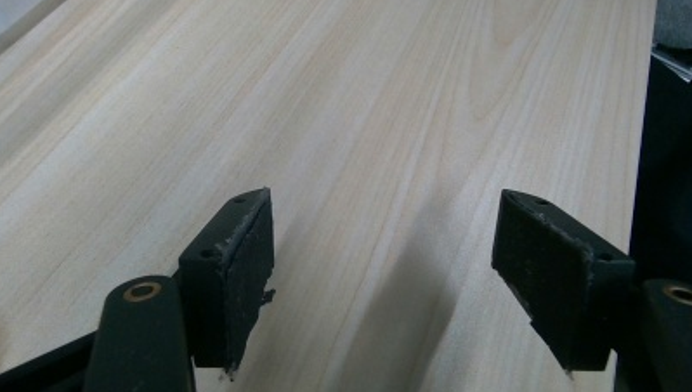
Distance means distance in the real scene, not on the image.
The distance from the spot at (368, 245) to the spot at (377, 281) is 0.5 inches.
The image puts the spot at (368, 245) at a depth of 4.8 inches.
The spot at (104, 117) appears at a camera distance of 4.9 inches.
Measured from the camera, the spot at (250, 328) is 3.0 inches away.
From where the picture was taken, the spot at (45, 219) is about 4.4 inches away.
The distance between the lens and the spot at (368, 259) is 4.7 inches.
